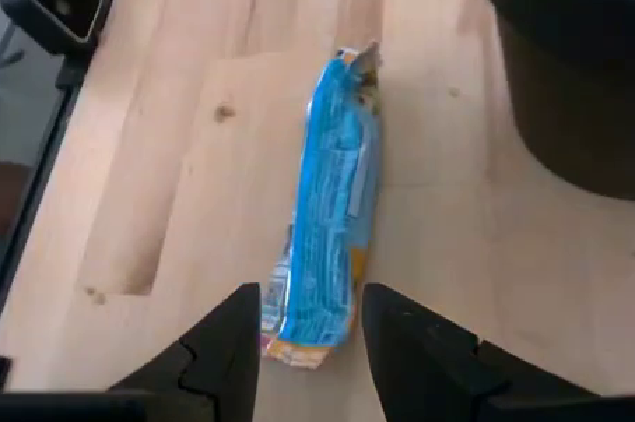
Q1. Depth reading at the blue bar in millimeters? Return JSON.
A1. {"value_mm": 162}

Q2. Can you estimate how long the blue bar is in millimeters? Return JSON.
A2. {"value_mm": 124}

